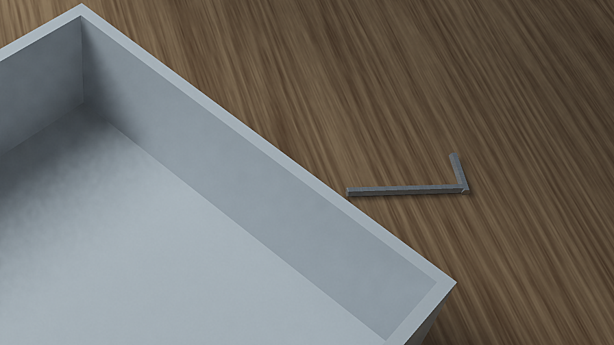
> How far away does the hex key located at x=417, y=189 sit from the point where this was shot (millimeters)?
551 mm
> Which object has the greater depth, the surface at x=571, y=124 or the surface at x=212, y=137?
The surface at x=571, y=124
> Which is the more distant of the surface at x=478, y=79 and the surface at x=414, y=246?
The surface at x=478, y=79
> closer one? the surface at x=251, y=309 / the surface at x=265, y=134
The surface at x=251, y=309
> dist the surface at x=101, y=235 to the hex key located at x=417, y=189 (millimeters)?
194 mm
